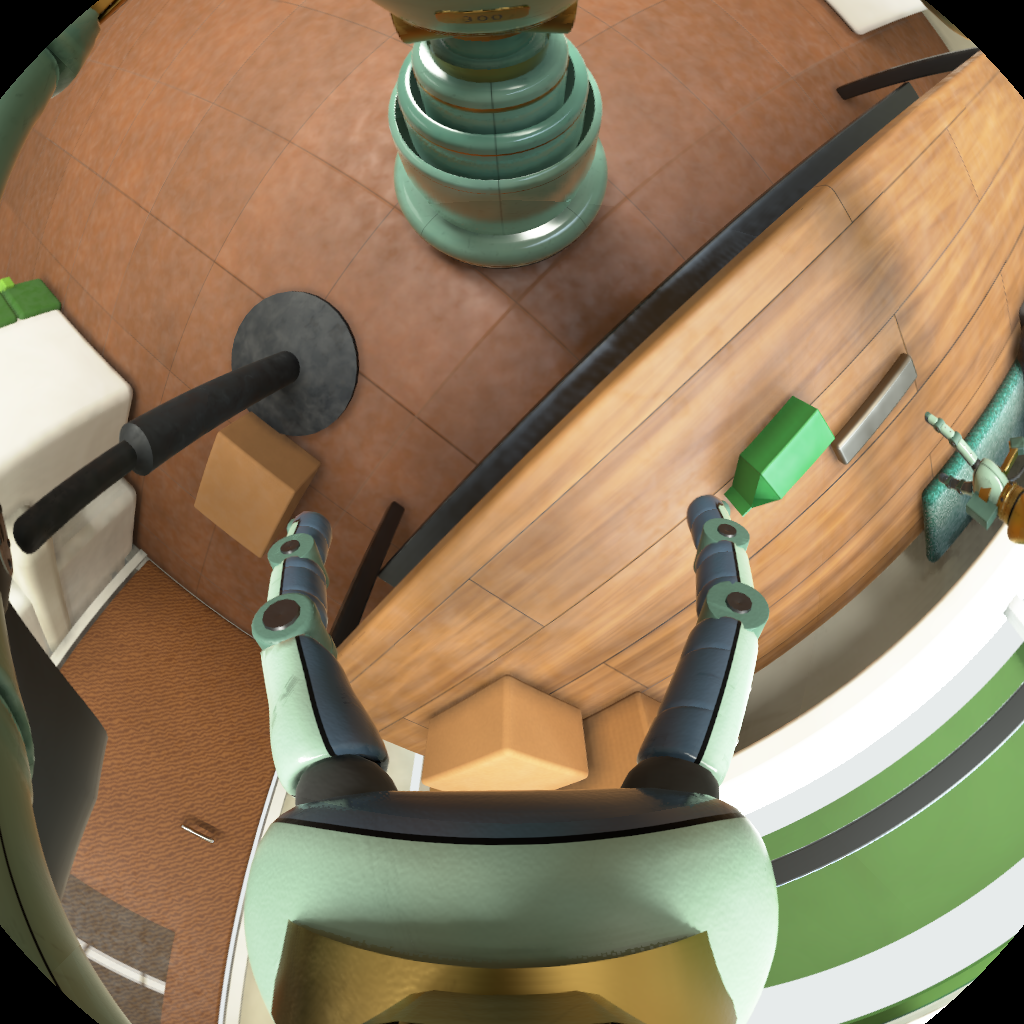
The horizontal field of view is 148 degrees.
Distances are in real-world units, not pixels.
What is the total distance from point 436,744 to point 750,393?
2.225 feet

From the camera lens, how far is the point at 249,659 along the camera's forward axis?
152.5cm

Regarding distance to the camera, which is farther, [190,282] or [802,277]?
[190,282]

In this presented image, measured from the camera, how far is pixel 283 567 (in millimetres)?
70

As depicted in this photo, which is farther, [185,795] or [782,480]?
[185,795]

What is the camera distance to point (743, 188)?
701 mm

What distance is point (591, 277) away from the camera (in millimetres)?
879

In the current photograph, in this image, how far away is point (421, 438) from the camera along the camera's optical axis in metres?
1.11

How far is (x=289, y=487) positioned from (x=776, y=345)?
1.11m

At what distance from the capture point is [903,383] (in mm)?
304

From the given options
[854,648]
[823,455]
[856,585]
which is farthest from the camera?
[854,648]

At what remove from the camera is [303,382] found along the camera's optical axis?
3.201ft

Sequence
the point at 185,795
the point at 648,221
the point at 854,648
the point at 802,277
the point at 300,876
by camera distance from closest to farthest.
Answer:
the point at 300,876 < the point at 802,277 < the point at 854,648 < the point at 648,221 < the point at 185,795

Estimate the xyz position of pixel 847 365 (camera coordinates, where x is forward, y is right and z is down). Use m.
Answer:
(0.322, 0.390, -0.170)

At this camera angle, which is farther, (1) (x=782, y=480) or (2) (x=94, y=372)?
(2) (x=94, y=372)

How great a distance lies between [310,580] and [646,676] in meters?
0.64

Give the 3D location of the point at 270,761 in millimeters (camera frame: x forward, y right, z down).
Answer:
(1265, -1054, 1089)

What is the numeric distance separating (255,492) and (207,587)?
37.06 inches

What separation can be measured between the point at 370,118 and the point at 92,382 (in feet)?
4.12

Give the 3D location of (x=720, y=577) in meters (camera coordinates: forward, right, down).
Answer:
(0.063, 0.037, 0.012)

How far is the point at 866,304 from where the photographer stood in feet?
0.92

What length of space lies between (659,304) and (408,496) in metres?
0.90

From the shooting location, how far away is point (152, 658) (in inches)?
44.52
